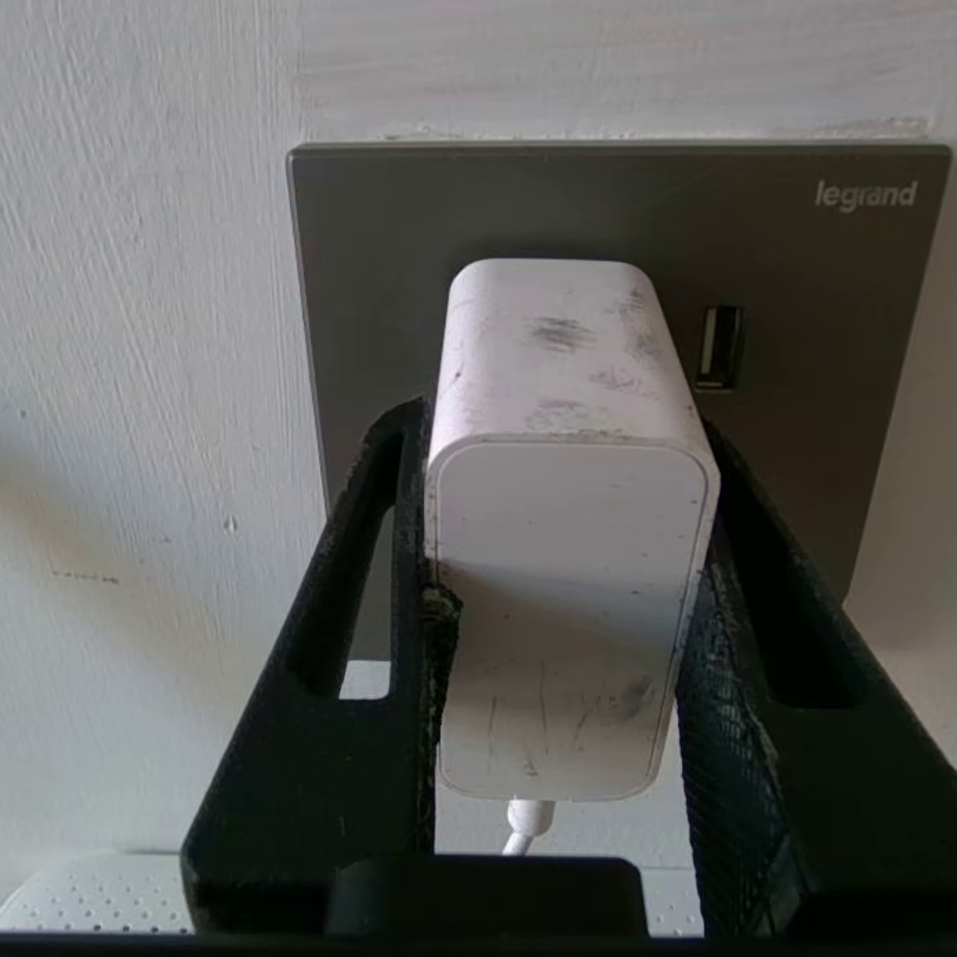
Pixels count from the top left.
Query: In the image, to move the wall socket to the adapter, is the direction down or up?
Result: down
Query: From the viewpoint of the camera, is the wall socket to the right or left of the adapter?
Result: right
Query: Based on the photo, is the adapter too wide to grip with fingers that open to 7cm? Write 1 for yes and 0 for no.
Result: 0
